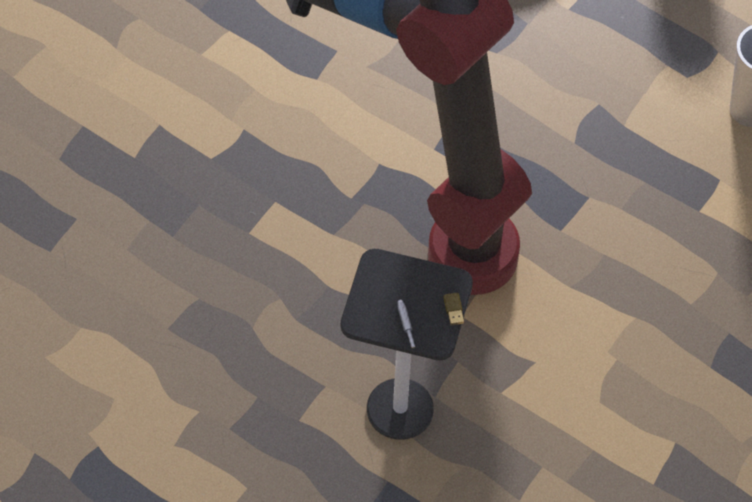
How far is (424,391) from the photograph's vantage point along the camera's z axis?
224.9 cm

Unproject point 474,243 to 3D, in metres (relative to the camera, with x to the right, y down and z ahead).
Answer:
(0.098, -0.007, 2.224)

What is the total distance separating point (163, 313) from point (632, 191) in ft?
1.69

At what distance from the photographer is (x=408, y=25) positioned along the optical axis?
197.5 centimetres

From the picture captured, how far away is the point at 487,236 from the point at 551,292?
0.462 ft

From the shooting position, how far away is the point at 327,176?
238.7cm

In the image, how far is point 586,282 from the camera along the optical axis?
2327 mm

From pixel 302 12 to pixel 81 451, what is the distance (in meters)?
0.49

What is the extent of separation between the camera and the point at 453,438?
7.321 ft

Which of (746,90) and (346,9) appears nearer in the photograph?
(346,9)

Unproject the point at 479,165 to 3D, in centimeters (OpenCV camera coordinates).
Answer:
(10.0, -8.2, 216.1)

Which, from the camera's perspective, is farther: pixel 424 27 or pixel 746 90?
pixel 746 90

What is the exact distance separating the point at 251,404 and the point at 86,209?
0.29m

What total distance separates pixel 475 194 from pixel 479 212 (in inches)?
0.75

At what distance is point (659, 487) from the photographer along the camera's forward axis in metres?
2.21

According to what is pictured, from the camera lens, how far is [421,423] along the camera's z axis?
2231 mm

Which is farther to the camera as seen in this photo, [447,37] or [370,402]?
[370,402]

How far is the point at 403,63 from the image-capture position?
8.089ft

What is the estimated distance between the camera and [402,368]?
215.3 centimetres

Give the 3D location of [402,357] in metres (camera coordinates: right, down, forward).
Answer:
(0.025, 0.101, 2.134)

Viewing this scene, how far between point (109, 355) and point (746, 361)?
65.0 centimetres
